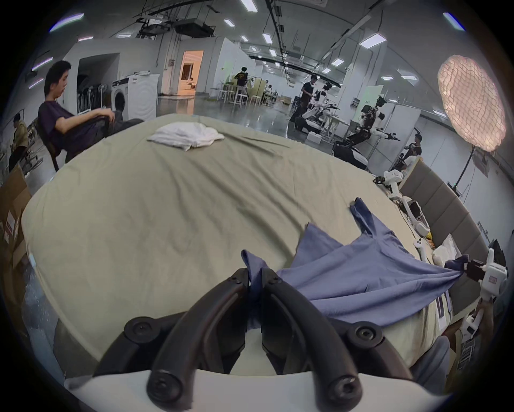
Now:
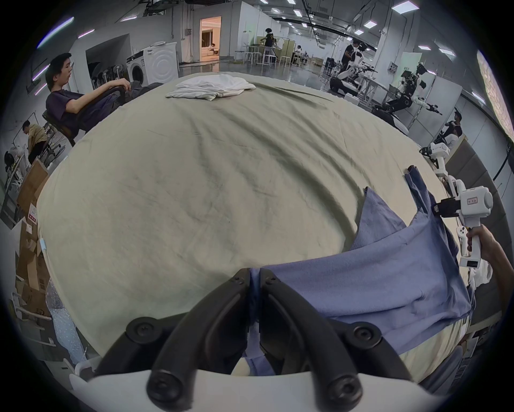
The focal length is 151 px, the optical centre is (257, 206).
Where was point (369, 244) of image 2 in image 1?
[308, 262]
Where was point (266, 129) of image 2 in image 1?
[229, 182]
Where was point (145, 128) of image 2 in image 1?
[131, 171]
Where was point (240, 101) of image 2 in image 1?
[210, 153]
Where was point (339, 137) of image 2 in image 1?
[289, 184]
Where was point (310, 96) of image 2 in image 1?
[270, 144]
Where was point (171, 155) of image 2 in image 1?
[156, 201]
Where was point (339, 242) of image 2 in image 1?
[281, 264]
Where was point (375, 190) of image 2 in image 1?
[316, 224]
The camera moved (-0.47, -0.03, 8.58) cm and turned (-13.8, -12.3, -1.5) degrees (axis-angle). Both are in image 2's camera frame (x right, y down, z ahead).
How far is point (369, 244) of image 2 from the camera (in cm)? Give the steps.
Match in image 1: (308, 262)
Lens distortion: too large to triangulate
Estimated depth: about 15.7 cm
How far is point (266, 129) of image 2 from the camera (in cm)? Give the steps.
Match in image 1: (229, 182)
Lens distortion: too large to triangulate
Estimated depth: about 28.1 cm
